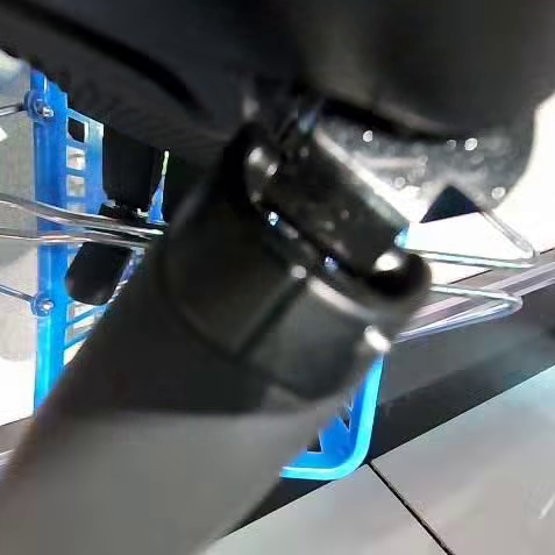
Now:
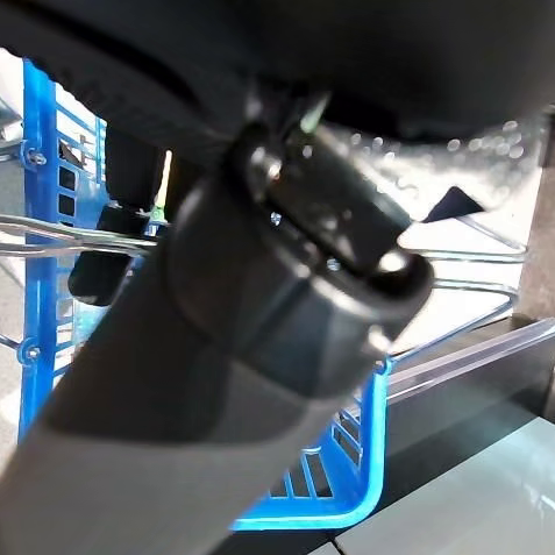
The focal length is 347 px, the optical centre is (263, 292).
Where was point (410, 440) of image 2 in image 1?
[442, 370]
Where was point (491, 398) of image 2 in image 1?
[531, 330]
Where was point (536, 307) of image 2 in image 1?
out of view
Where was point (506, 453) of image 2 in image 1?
[543, 388]
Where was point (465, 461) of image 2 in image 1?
[501, 393]
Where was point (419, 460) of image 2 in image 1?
[452, 390]
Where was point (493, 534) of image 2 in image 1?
[528, 459]
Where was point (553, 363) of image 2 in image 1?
out of view
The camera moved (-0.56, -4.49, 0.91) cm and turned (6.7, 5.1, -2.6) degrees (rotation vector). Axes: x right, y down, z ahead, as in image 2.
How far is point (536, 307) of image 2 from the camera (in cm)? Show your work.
Same point in image 1: out of view, so can't triangulate
Depth by eye: about 105.1 cm
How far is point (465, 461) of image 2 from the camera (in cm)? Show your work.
Same point in image 1: (501, 393)
Lens distortion: small
Corrected for the turn = (501, 393) rotated by (-6.7, -5.1, 2.6) degrees = (461, 442)
Parallax in y = 442 - 461 = -19 px
Pixels from centre = 442 - 292 = 150 px
Depth = (focal length * move down - pixels from centre * move ahead) / parallax = (347 * (-4.49) - 150 * 0.91) / (-19) = (-1558.03 - 136.5) / (-19) = -1694.53 / (-19) = 89.2 cm
